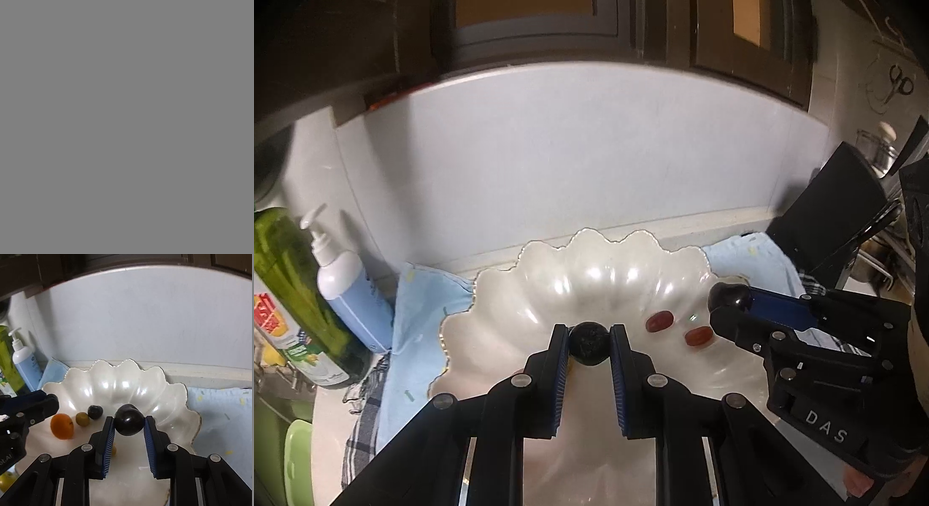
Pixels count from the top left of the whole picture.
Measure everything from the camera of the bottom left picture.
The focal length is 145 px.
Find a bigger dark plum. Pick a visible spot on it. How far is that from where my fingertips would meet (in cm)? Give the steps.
Where the fingertips would meet: at (130, 420), depth ≈ 12.9 cm
Bigger dark plum: at (129, 422), depth ≈ 11.0 cm
Forward = object depth - fingertip depth = 11.0 - 12.9 = -1.9 cm
Right of the fingertips ≈ -0.1 cm
Down from the fingertips ≈ -0.4 cm
Straight-line distance = sqrt(forward^2 + right^2 + down^2) = sqrt((-1.9)^2 + (-0.1)^2 + (-0.4)^2) = 1.9 cm
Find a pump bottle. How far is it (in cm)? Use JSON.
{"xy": [23, 360], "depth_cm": 28.2}
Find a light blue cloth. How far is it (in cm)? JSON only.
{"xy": [228, 414], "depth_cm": 21.9}
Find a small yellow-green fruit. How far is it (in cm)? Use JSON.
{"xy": [82, 419], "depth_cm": 24.0}
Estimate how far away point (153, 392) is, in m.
0.253
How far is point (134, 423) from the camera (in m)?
0.110
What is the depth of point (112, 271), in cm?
18.8
